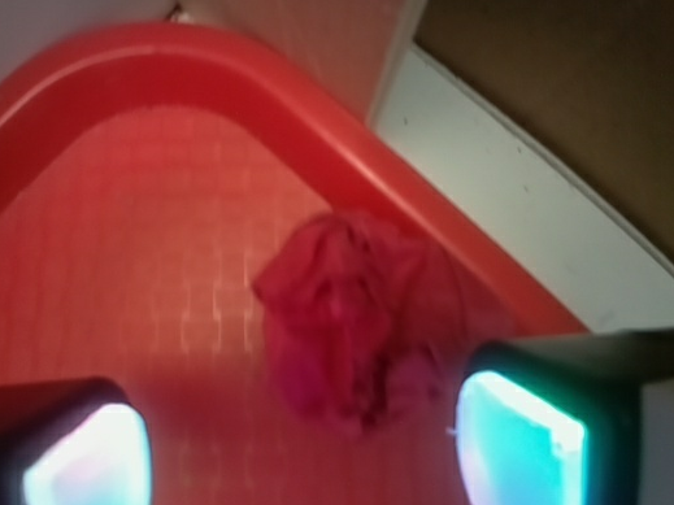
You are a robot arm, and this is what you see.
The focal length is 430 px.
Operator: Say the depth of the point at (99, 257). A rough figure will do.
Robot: 0.11 meters
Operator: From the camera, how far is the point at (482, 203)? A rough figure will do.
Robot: 0.12 meters
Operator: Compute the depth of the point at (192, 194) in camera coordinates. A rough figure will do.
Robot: 0.11 meters
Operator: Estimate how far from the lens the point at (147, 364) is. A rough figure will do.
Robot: 0.10 meters
